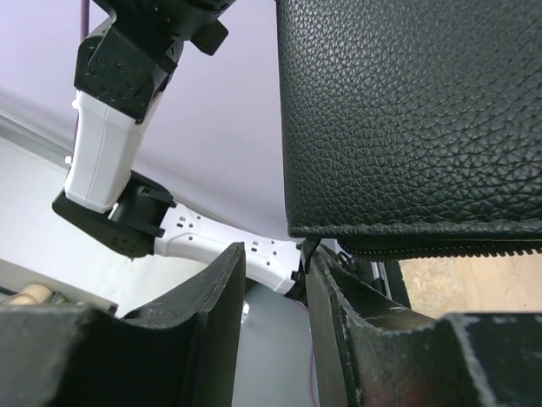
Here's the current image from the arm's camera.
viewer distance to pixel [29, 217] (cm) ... 228
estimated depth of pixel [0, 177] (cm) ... 228
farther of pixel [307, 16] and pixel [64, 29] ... pixel [64, 29]
